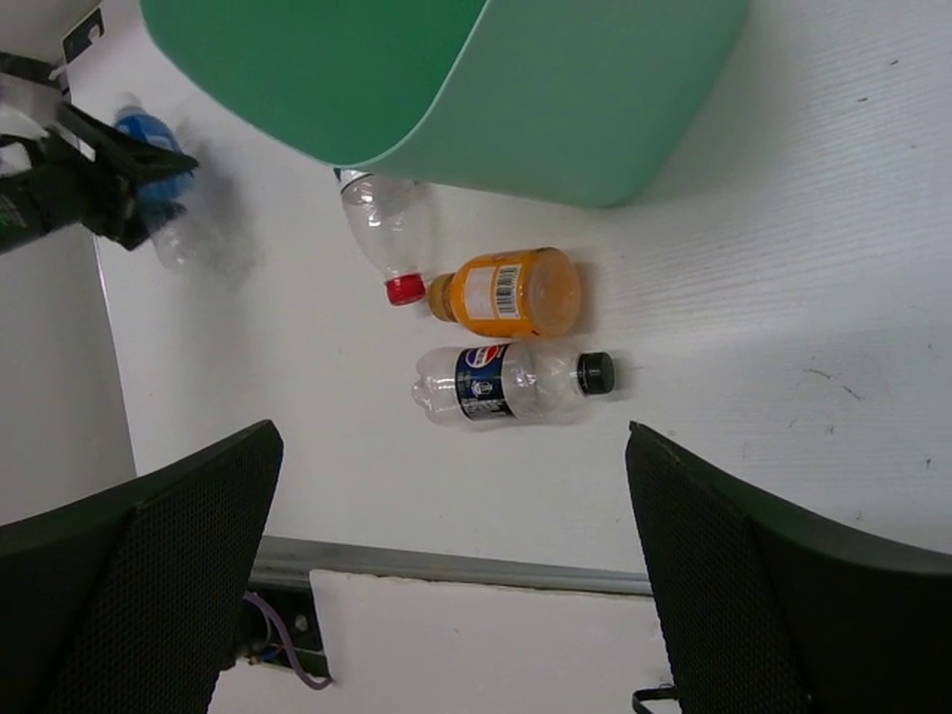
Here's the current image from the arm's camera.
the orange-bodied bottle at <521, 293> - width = 2 in
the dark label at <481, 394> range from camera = 17 in
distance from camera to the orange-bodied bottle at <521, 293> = 15 in
